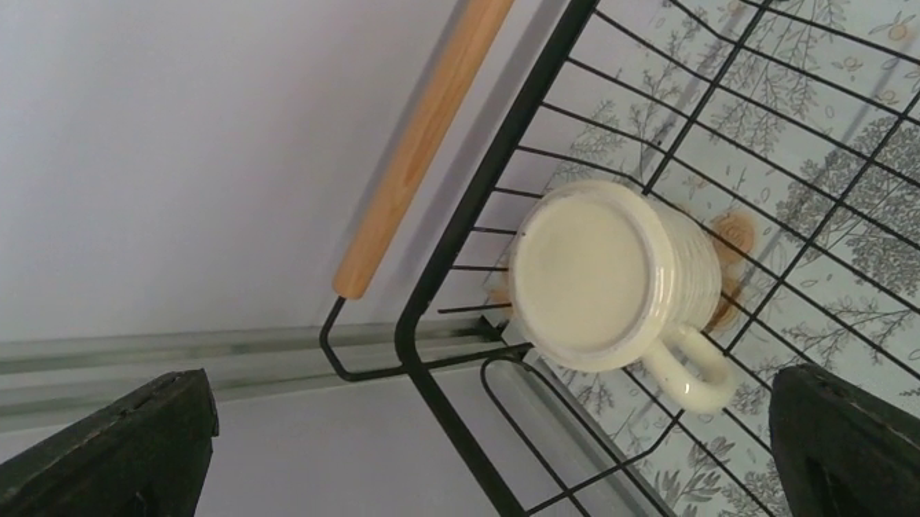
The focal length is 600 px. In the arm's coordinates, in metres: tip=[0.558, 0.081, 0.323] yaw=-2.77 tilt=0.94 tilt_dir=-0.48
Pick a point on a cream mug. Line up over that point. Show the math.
Cream mug: pixel (614, 277)
Spot straight below the gripper: (880, 339)
Error right in the image ≈ -0.094 m
Error up in the image ≈ 0.034 m
Image right, in the arm's axes = (cos(yaw), sin(yaw)) = (cos(-2.77), sin(-2.77)) = (-0.932, -0.363)
Image up, in the arm's axes = (-sin(yaw), cos(yaw)) = (0.363, -0.932)
Move = error right × image right + error up × image up = -0.094 × (-0.932, -0.363) + 0.034 × (0.363, -0.932) = (0.100, 0.002) m
Goal = tip + move = (0.558, 0.081) + (0.100, 0.002) = (0.658, 0.083) m
Length of the move = √(0.100² + 0.002²) = 0.100 m
Lined up before moving (within 0.02 m)? 0.100 ≥ 0.02, so no
